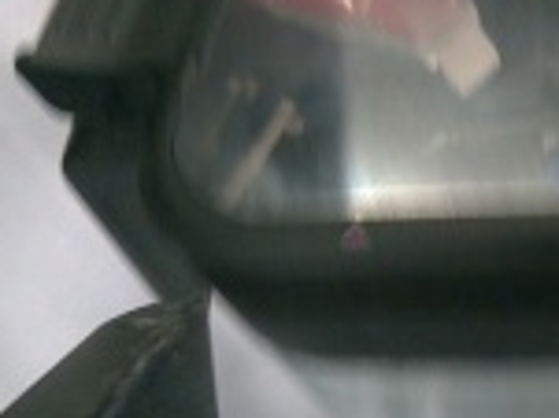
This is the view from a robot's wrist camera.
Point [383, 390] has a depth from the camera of 15.6 cm.
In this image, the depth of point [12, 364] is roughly 19.4 cm.
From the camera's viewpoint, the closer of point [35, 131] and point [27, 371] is point [27, 371].
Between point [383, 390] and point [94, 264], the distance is 8.1 cm.
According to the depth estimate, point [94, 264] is 20.3 cm from the camera.
